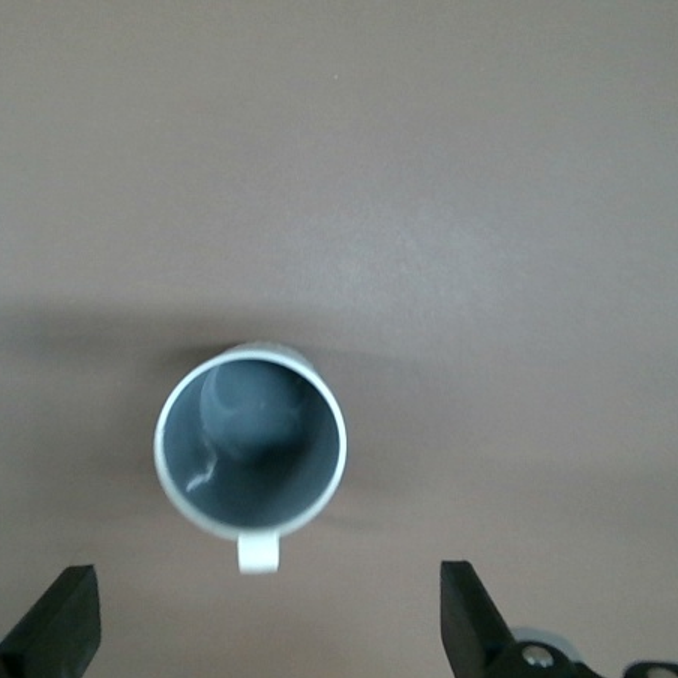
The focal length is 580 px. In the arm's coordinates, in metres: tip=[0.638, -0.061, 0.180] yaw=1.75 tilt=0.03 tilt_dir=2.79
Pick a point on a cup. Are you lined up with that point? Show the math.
Cup: pixel (249, 434)
Where the gripper would land: (282, 434)
Gap right in the picture ≈ -0.020 m
Gap up in the picture ≈ 0.000 m
Picture right, in the arm's axes = (cos(yaw), sin(yaw)) = (cos(1.75), sin(1.75)) = (-0.178, 0.984)
Picture up, in the arm's axes = (-sin(yaw), cos(yaw)) = (-0.984, -0.178)
Move = gap right · picture right + gap up · picture up = -0.020 · (-0.178, 0.984) + 0.000 · (-0.984, -0.178) = (0.004, -0.020) m
Target = tip + move = (0.638, -0.061) + (0.004, -0.020) = (0.642, -0.081) m
Length of the move = √(0.004² + (-0.020)²) = 0.02040 m
Lined up (within 0.02 m)? 0.02040 ≥ 0.02, so no
